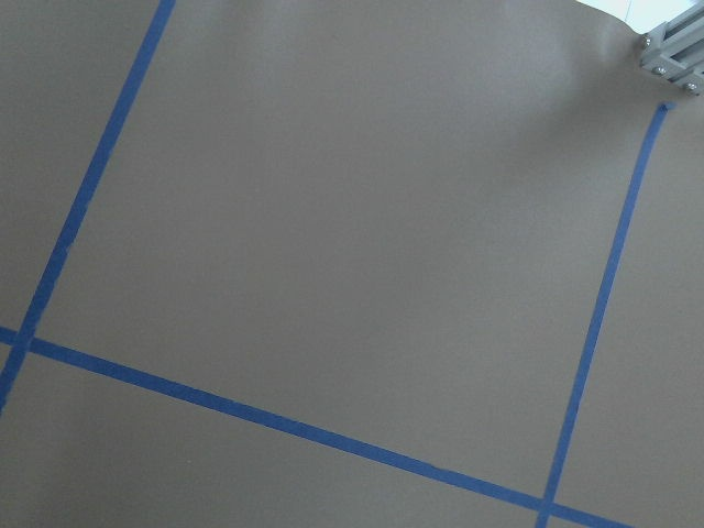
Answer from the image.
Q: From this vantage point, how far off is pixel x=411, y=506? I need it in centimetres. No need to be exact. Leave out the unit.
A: 38
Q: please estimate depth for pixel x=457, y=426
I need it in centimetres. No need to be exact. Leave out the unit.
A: 39
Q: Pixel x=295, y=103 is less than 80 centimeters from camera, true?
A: Yes
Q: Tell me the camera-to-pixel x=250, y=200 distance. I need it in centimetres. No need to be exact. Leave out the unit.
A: 37
